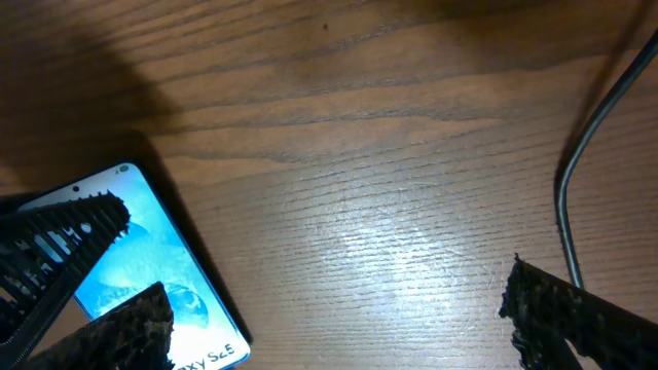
the phone fingertip range = 6.3in
